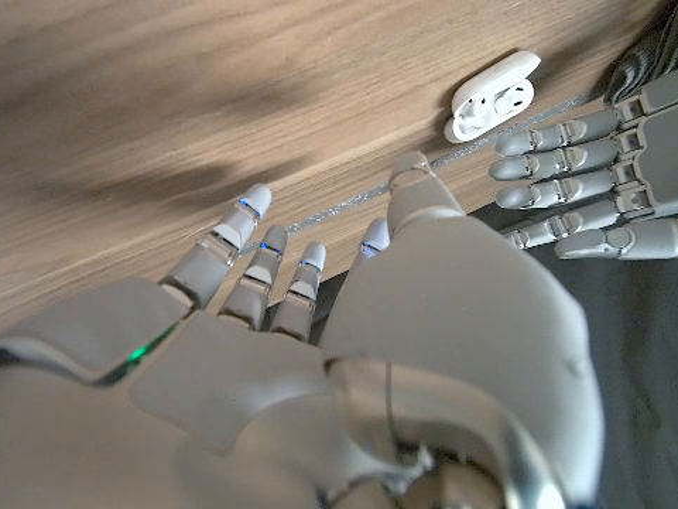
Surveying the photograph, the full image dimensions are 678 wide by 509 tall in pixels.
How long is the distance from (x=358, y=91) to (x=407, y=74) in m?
0.033

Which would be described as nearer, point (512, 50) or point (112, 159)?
point (112, 159)

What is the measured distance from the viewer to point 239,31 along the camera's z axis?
12.6 centimetres

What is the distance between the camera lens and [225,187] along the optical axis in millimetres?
203

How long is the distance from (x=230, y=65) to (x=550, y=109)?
1.173 ft

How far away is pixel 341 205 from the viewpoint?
1.034ft

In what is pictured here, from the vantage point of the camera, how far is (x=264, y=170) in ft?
0.687

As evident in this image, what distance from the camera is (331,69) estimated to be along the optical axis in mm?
166

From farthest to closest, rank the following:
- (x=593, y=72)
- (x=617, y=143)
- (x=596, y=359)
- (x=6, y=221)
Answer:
(x=596, y=359) > (x=593, y=72) > (x=617, y=143) > (x=6, y=221)

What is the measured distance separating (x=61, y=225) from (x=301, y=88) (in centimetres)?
15.0

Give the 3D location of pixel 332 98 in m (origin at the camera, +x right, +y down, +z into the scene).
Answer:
(-0.005, -0.083, 0.184)

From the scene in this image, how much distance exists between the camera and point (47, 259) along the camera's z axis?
178 millimetres

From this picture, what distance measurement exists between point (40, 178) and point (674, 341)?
944 millimetres

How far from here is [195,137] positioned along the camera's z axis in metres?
0.158

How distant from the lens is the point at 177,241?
0.757 feet

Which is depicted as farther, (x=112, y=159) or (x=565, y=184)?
(x=565, y=184)

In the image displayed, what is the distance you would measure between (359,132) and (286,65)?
84mm

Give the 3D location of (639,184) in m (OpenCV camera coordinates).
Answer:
(0.220, -0.047, 0.257)

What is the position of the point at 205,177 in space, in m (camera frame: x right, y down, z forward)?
(-0.083, -0.044, 0.187)

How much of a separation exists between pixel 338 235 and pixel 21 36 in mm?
316

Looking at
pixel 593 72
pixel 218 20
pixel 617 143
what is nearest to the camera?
pixel 218 20

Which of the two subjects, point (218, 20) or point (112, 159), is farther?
point (112, 159)

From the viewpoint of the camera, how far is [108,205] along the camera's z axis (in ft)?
0.547
